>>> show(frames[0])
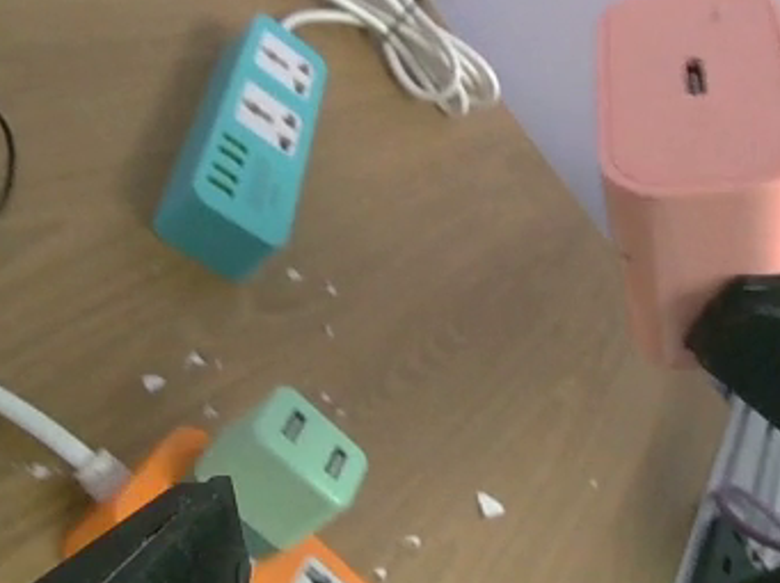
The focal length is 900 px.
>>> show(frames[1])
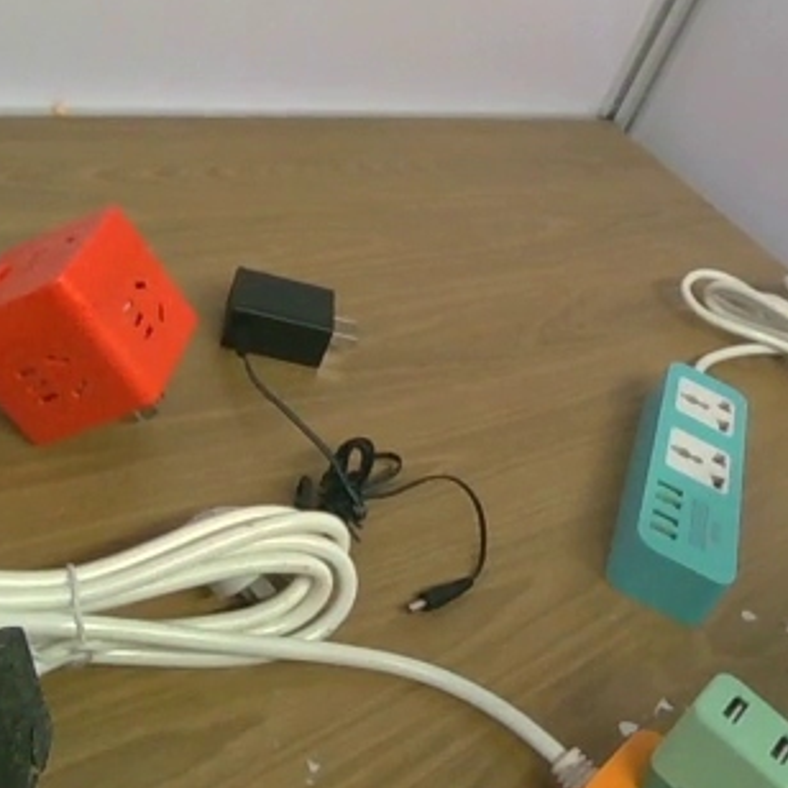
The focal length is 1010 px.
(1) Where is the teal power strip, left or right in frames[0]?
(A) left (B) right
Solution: A
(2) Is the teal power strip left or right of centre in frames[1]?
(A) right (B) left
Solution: A
